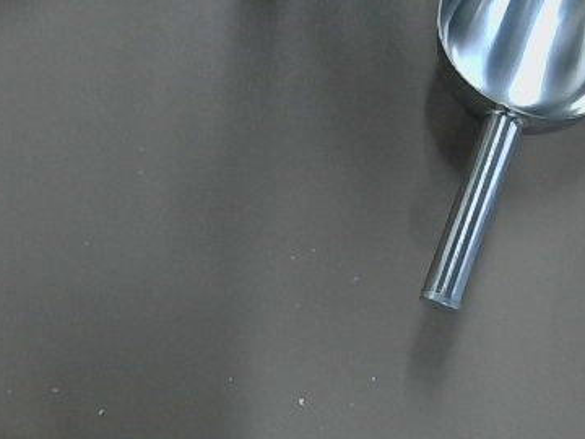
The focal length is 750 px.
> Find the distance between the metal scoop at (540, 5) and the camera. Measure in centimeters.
36.8
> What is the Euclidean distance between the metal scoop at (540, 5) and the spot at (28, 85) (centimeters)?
26.0
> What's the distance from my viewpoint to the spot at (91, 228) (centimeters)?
37.9
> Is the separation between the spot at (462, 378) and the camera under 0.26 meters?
no
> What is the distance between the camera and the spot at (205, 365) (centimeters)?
36.9
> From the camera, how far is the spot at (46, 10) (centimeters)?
39.5
